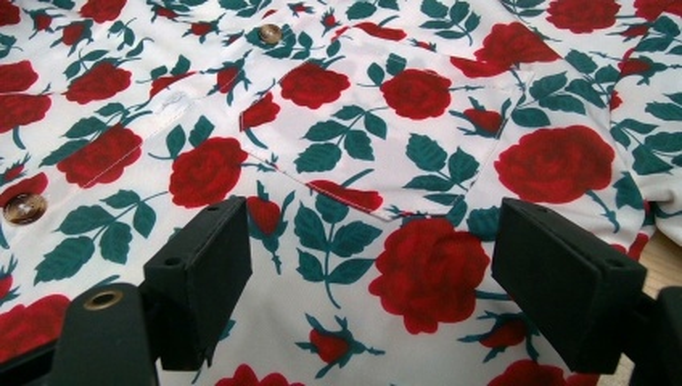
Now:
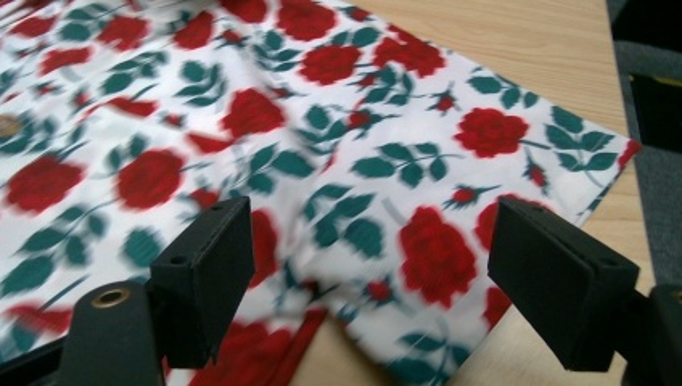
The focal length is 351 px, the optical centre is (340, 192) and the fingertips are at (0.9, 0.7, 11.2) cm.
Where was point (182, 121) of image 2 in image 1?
[436, 48]
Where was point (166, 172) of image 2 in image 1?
[433, 90]
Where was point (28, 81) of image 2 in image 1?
[283, 1]
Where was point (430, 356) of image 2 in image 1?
out of view
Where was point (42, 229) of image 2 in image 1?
[324, 120]
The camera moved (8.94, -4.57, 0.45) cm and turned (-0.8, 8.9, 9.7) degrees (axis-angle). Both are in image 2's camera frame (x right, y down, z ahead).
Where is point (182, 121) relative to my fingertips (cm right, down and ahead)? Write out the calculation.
Same point in image 1: (436, 48)
Lens distortion: small
Corrected for the turn = (436, 48) rotated by (0.8, -8.9, -9.7) degrees = (355, 36)
Shift in x = 355 − 182 = 173 px
Pixels from centre = 355 − 340 = 15 px
Depth = (focal length × move right − pixels from centre × move ahead) / shift = (351 × 8.94 − 15 × 0.45) / 173 = (3137.94 − 6.75) / 173 = 3131.19 / 173 = 18.1 cm
Right of the camera = (x − centre x) × depth / focal length = (182 − 340) × 18.1 / 351 = -8.1 cm
Down from the camera = (y − centre y) × depth / focal length = (121 − 192) × 18.1 / 351 = -3.7 cm
From the fingertips = (right, down, depth) − fingertips = (-8.1, -3.7, 18.1) − (0.9, 0.7, 11.2) = (-9.0, -4.4, 6.9) cm
Would closing now pinch that exact spot? no
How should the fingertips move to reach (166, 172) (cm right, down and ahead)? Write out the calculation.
Same point in image 1: (433, 90)
Lens distortion: small
Corrected for the turn = (433, 90) rotated by (0.8, -8.9, -9.7) degrees = (359, 78)
Shift in x = 359 − 166 = 193 px
Pixels from centre = 359 − 340 = 19 px
Depth = (focal length × move right − pixels from centre × move ahead) / shift = (351 × 8.94 − 19 × 0.45) / 193 = (3137.94 − 8.55) / 193 = 3129.39 / 193 = 16.2 cm
Right of the camera = (x − centre x) × depth / focal length = (166 − 340) × 16.2 / 351 = -8.0 cm
Down from the camera = (y − centre y) × depth / focal length = (172 − 192) × 16.2 / 351 = -0.9 cm
From the fingertips = (right, down, depth) − fingertips = (-8.0, -0.9, 16.2) − (0.9, 0.7, 11.2) = (-8.9, -1.6, 5.0) cm
Would closing now pinch that exact spot? no
